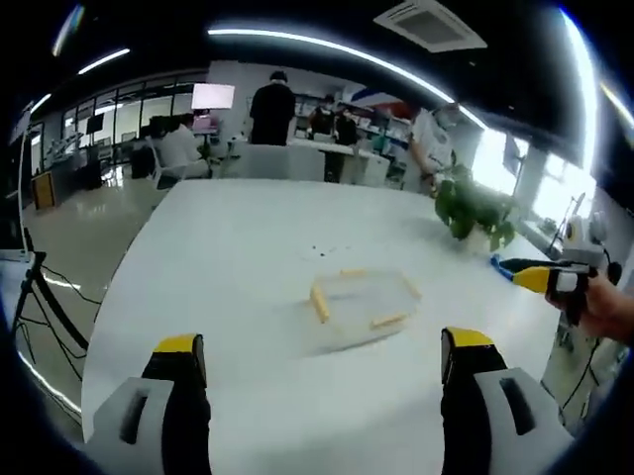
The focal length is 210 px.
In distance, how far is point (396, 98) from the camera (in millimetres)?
4623

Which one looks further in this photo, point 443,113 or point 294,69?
point 294,69

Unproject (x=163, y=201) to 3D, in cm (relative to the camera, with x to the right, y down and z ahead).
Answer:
(-58.0, -13.1, 59.6)

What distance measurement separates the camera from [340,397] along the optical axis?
0.730 feet

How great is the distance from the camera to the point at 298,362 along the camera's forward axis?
262 millimetres

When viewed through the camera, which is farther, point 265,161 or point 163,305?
point 265,161

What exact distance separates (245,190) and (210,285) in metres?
0.531

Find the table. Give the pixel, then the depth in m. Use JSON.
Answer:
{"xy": [238, 257], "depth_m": 0.437}

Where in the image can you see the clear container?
(359, 310)

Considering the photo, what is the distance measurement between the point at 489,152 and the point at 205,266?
624.5 cm

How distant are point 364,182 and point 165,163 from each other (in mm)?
2781

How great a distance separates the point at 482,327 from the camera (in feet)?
1.165

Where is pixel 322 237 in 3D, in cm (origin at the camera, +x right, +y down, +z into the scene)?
(-0.3, -0.1, 58.2)

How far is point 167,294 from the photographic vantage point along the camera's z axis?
0.300 metres

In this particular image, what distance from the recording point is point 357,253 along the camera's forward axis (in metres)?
0.540

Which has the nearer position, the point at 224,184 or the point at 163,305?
the point at 163,305

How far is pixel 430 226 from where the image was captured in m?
0.829

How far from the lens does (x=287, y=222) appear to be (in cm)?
62.2

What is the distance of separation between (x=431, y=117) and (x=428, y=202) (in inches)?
30.04
